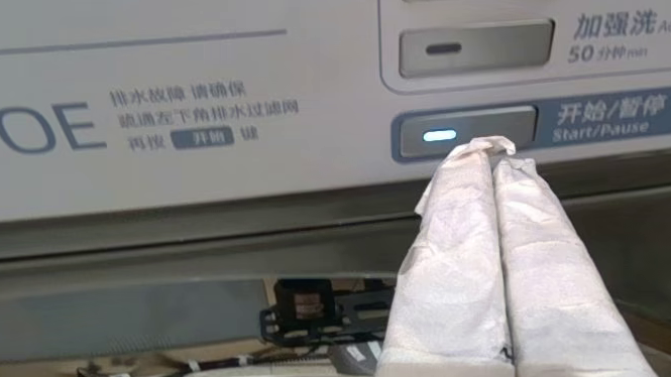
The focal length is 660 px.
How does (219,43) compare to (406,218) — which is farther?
(406,218)

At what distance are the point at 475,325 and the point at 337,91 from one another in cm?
4.9

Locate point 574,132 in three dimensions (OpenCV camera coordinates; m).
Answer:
(0.047, -0.011, 0.125)

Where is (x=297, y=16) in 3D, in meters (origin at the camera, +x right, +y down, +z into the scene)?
(-0.006, -0.027, 0.104)

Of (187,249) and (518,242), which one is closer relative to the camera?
(518,242)

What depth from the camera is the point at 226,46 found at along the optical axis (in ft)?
0.356

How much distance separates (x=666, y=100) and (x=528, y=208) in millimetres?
44

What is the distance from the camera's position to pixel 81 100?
11.5 centimetres

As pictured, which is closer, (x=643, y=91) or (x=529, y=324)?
(x=529, y=324)

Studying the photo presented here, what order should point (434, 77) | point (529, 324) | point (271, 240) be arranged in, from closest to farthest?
point (529, 324) < point (434, 77) < point (271, 240)

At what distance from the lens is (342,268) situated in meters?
0.153

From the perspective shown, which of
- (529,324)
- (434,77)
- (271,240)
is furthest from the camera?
(271,240)

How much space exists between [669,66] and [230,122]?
0.081 m

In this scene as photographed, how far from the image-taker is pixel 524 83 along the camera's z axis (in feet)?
0.373

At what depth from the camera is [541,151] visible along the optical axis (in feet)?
0.420

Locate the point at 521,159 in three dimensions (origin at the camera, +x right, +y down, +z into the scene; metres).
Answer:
(0.035, -0.005, 0.119)

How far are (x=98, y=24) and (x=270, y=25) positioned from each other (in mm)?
26

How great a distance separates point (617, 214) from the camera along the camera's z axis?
15.1 centimetres

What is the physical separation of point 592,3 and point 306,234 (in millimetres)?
76

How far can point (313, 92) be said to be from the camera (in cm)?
11.5

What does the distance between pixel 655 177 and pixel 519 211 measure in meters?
0.058

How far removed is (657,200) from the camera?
0.149 m

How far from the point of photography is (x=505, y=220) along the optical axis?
0.336 feet
